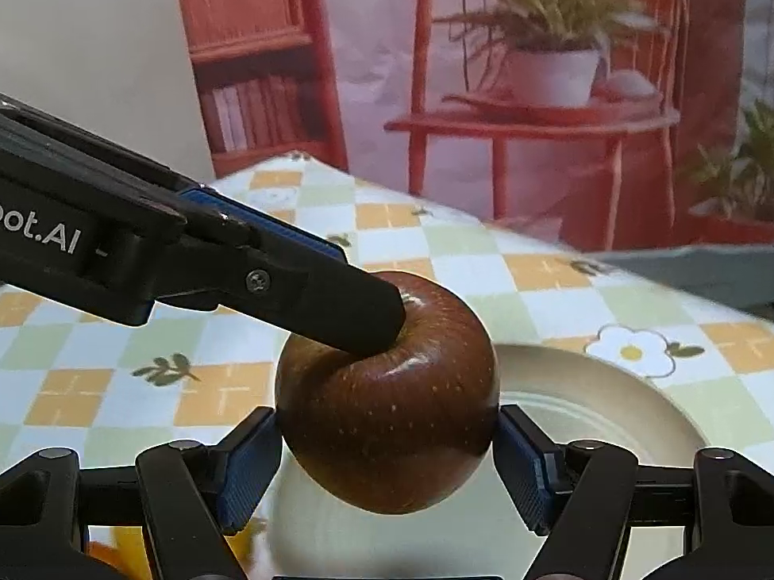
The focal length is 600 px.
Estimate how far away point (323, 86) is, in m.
0.826
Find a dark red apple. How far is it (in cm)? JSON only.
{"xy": [394, 429], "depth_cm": 12.3}
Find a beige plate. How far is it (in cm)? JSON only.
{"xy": [575, 397], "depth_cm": 29.1}
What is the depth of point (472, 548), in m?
0.235
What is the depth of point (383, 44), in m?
0.796
